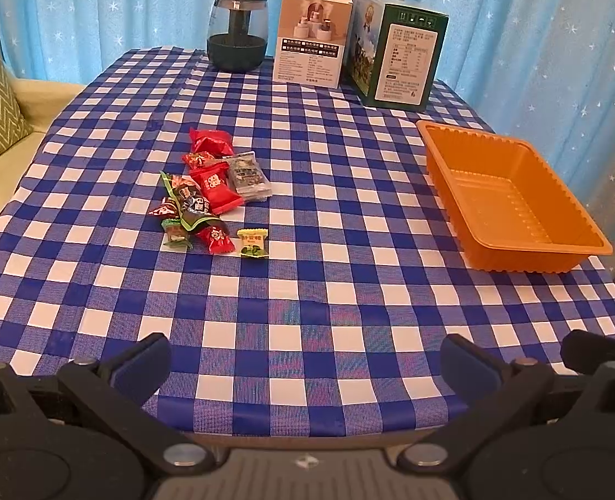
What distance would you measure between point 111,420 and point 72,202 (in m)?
0.449

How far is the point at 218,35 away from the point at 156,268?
586 mm

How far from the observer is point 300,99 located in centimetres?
71.6

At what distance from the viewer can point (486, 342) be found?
0.375 meters

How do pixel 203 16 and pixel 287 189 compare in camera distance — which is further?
pixel 203 16

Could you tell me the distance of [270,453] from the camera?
0.201 ft

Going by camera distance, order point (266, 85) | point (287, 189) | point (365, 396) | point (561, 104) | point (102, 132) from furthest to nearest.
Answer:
point (561, 104) → point (266, 85) → point (102, 132) → point (287, 189) → point (365, 396)

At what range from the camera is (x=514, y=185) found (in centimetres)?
60.7

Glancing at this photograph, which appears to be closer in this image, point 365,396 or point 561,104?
point 365,396

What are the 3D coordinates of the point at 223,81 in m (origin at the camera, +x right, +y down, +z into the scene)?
(-0.164, -0.328, 0.745)

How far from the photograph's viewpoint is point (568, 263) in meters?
0.438

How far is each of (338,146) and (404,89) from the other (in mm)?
228

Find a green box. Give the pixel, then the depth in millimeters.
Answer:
(397,46), 659 millimeters

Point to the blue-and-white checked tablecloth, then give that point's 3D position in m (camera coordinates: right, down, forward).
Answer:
[317, 285], at (0.010, 0.035, 0.402)

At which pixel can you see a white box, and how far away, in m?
(314, 37), 0.717 m

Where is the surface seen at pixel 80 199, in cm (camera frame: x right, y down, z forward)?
(-27.4, -5.9, 44.0)

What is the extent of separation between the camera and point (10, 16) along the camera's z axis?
3.305ft

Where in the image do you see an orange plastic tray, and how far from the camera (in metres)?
(510, 197), 0.585 metres

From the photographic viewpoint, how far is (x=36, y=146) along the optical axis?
1074 millimetres

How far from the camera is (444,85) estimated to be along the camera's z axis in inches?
36.68

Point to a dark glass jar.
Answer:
(237,32)

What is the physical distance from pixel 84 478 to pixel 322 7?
799 mm
